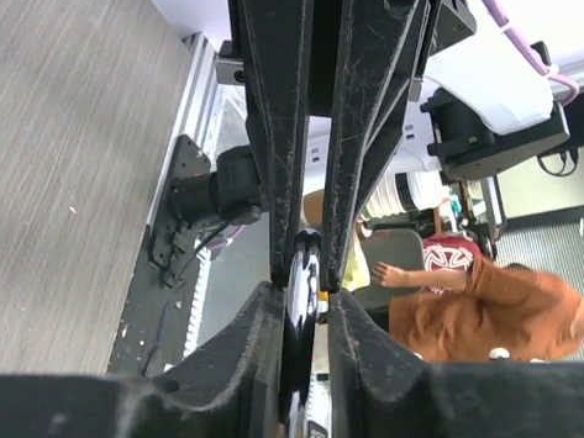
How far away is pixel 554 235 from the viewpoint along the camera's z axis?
13.153 ft

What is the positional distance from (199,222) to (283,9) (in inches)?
20.38

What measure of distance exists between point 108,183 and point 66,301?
143 millimetres

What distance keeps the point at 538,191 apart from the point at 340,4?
451.1cm

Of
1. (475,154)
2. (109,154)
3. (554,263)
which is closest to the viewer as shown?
(475,154)

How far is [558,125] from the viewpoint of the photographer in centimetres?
40.5

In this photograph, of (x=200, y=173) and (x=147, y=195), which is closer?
(x=147, y=195)

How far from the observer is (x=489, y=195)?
3.242 ft

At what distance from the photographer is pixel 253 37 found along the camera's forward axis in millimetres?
128

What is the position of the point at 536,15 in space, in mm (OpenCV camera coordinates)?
(370, -309, 713)

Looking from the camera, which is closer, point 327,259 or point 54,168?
point 327,259

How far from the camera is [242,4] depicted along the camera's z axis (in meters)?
0.129

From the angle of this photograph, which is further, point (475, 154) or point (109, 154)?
point (109, 154)

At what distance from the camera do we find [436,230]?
9.830ft

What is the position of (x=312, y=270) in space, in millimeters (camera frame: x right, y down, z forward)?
(6, 14, 134)

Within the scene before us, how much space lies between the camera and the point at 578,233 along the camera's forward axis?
155.32 inches

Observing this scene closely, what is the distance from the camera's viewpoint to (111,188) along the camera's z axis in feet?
1.800

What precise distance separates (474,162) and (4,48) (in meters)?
0.457

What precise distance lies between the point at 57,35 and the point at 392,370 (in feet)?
1.842

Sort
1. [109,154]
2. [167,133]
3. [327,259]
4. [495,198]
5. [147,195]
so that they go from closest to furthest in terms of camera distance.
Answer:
[327,259] < [109,154] < [147,195] < [167,133] < [495,198]

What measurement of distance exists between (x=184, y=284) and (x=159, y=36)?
13.82 inches

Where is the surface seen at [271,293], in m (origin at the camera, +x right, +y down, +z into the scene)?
(-0.005, 0.019, 0.125)

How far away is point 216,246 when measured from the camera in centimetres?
70.6
